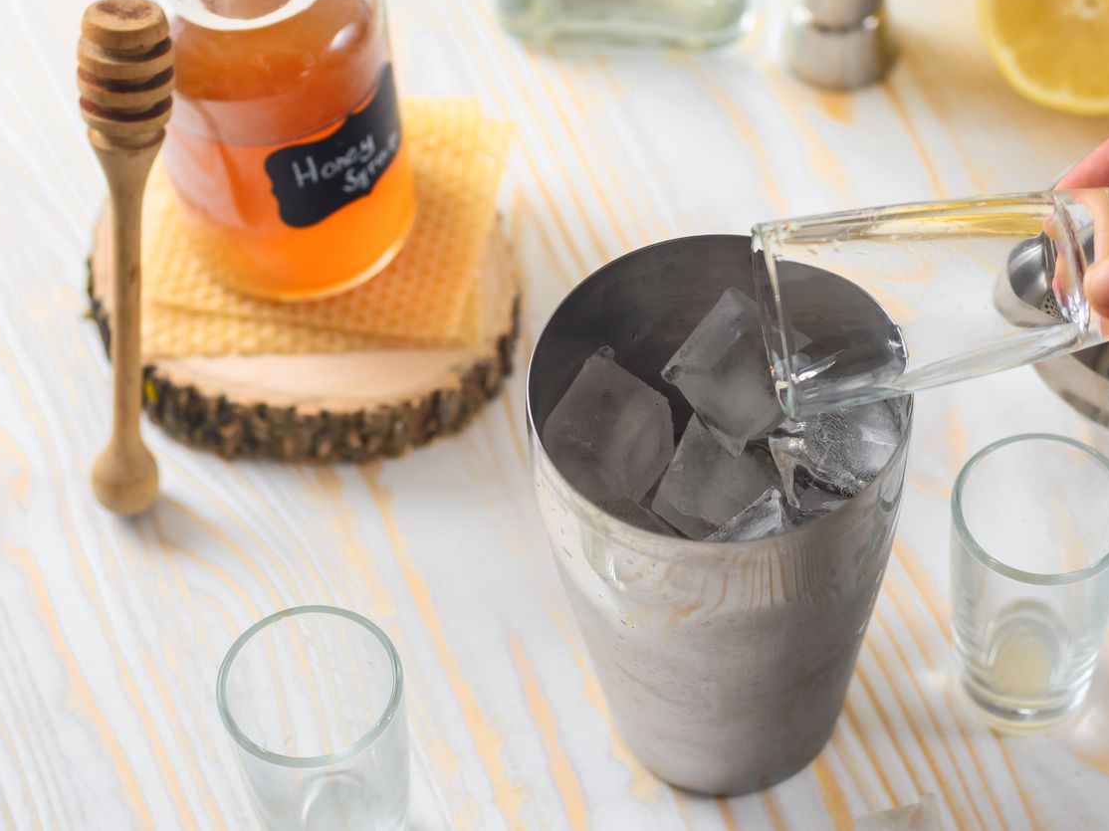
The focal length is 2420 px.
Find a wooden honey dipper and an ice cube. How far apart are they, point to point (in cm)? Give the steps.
Wooden honey dipper: at (125, 162), depth: about 63.8 cm
Ice cube: at (610, 436), depth: about 59.0 cm
Difference across the image: about 14.6 cm
Depth difference = 63.8 - 59.0 = 4.8 cm
Straight-line distance = sqrt(difference across the image^2 + depth difference^2) = sqrt(14.6^2 + 4.8^2) = 15.4 cm
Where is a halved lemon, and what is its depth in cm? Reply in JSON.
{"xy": [1093, 5], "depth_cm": 76.8}
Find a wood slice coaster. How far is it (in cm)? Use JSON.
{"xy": [326, 383], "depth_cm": 69.3}
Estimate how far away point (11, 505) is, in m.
0.690
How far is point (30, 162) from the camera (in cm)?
76.5
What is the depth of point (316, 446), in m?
0.693
